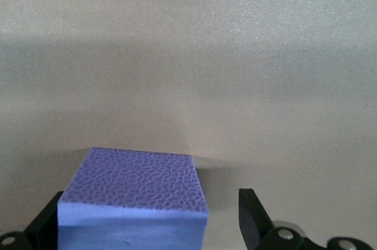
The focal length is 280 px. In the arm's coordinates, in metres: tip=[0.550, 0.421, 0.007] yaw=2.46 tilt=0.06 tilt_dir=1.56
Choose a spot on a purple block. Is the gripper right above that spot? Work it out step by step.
Purple block: pixel (134, 207)
Spot straight below the gripper: (156, 194)
Error right in the image ≈ -0.008 m
Error up in the image ≈ 0.021 m, after correcting for the viewing angle (in raw pixels, the point is below the landing spot)
Image right, in the arm's axes = (cos(yaw), sin(yaw)) = (cos(2.46), sin(2.46)) = (-0.777, 0.630)
Image up, in the arm's axes = (-sin(yaw), cos(yaw)) = (-0.630, -0.777)
Move = error right * image right + error up * image up = -0.008 * (-0.777, 0.630) + 0.021 * (-0.630, -0.777) = (-0.007, -0.021) m
Goal = tip + move = (0.550, 0.421) + (-0.007, -0.021) = (0.543, 0.400) m
Length of the move = sqrt((-0.007)^2 + (-0.021)^2) = 0.022 m
Lined up (within 0.02 m)? 0.022 >= 0.02, so no
